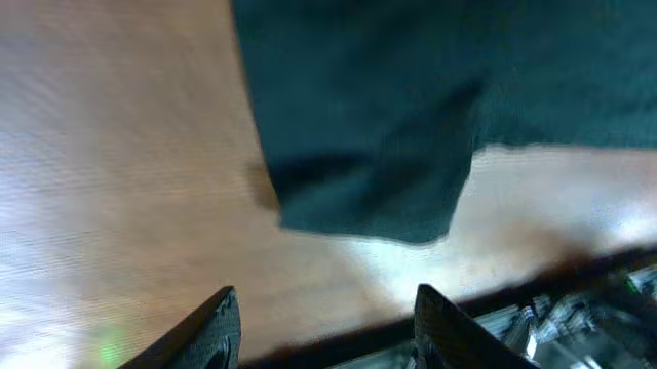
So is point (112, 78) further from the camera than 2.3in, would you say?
Yes
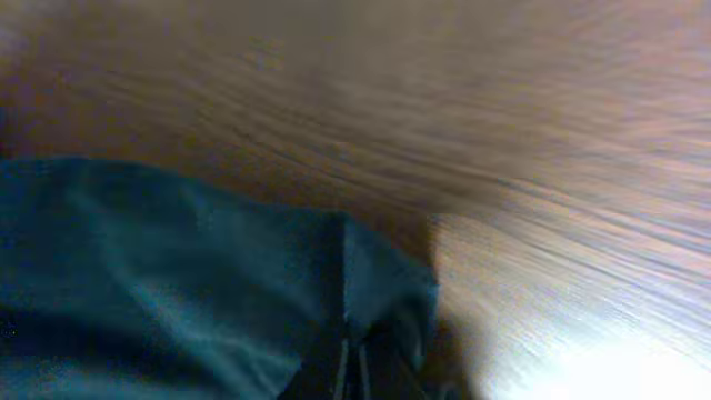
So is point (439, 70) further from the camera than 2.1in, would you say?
Yes
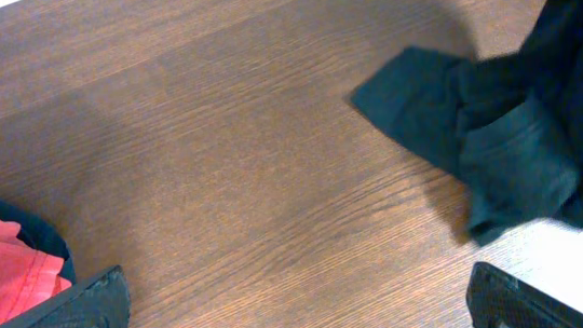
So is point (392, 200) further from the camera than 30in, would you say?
No
